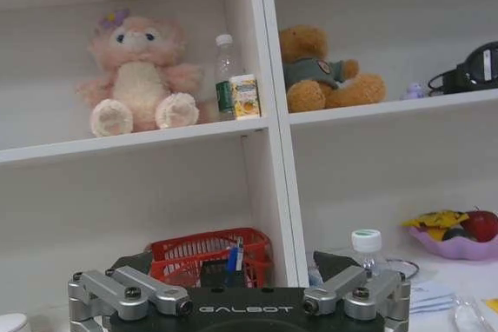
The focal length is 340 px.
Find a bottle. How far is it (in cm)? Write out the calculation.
Location: (365, 240)
Edges: (356, 255), (380, 249)
Size in pixels = √((380 - 356)² + (255 - 249)²) = 25 px
Actual size ≈ 2.8 cm
Depth = focal length · actual size / size in pixels = 340 · 2.8 / 25 = 38.1 cm
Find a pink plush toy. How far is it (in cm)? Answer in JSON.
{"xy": [145, 92], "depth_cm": 63.8}
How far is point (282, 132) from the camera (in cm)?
58.0
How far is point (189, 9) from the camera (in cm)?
78.0
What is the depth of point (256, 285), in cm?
67.0
